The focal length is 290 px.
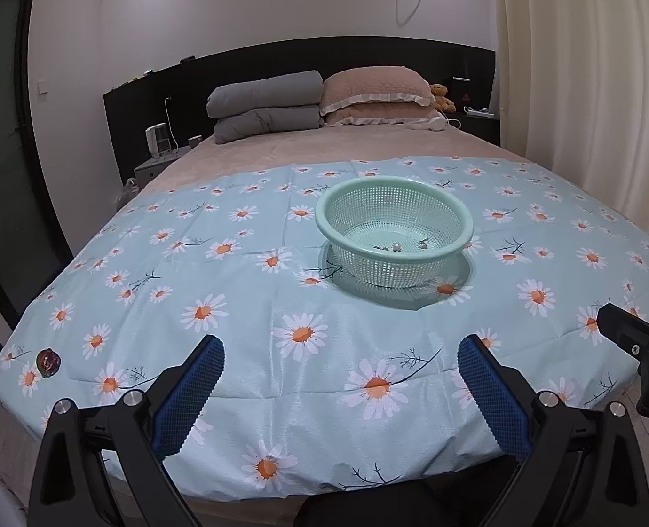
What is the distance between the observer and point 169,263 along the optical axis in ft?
1.439

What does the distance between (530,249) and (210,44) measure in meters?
2.162

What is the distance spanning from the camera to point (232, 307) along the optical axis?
0.343 m

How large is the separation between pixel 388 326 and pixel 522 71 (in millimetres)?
1848

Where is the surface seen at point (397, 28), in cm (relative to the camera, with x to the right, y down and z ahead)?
(48.1, -162.7, 147.2)

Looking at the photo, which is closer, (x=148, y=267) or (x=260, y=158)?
(x=148, y=267)

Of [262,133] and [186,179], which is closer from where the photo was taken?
[186,179]

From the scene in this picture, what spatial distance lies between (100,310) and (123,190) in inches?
81.10

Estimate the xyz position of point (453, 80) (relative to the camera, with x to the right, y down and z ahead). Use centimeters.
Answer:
(90.5, -130.6, 160.8)

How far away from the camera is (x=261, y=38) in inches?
58.45

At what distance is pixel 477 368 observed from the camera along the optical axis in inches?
3.58

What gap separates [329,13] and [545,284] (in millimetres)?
2050

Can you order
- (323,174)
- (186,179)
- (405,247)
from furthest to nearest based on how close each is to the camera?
(186,179), (323,174), (405,247)

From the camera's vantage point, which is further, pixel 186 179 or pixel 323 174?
pixel 186 179

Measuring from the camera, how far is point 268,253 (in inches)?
17.27

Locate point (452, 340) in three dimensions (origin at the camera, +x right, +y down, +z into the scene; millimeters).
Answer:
(134, 82, 276)

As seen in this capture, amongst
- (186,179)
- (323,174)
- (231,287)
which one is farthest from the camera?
(186,179)

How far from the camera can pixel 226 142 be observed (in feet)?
4.665

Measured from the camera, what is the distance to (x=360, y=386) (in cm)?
25.5

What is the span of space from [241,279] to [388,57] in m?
1.911

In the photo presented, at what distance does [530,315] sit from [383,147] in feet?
2.752

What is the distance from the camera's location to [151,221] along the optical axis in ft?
1.995

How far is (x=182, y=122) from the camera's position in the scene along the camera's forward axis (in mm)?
1721
